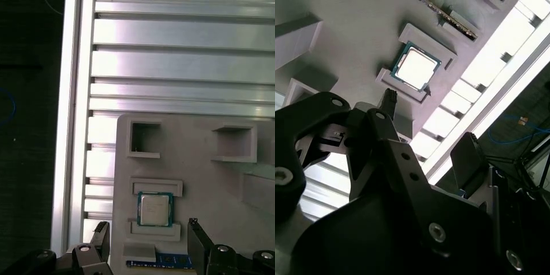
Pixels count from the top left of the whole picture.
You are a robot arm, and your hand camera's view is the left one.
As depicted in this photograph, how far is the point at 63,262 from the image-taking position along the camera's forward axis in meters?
0.098

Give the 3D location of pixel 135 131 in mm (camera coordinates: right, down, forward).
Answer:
(-2, -7, 251)

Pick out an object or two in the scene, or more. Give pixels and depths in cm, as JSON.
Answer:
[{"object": "small square silver-topped cpu", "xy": [154, 209], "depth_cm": 24.1}, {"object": "grey moulded holder", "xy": [210, 190], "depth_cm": 25.5}]

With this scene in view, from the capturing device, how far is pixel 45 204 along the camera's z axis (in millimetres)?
1107

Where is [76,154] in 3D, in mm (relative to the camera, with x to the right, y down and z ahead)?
(-72, 21, 267)

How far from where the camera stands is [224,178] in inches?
10.05

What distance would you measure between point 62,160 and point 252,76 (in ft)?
0.808

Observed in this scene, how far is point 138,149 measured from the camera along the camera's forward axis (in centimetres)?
25.8

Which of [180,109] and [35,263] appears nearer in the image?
[35,263]

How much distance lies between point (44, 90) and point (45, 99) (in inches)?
1.66

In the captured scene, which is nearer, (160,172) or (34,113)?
(160,172)

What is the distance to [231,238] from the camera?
252 millimetres

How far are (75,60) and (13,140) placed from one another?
1.022 meters

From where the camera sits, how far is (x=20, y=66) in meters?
1.116

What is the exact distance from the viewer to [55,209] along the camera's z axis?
0.863 feet

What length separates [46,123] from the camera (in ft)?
3.712

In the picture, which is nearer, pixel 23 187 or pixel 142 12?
pixel 142 12

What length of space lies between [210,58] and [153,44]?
70mm
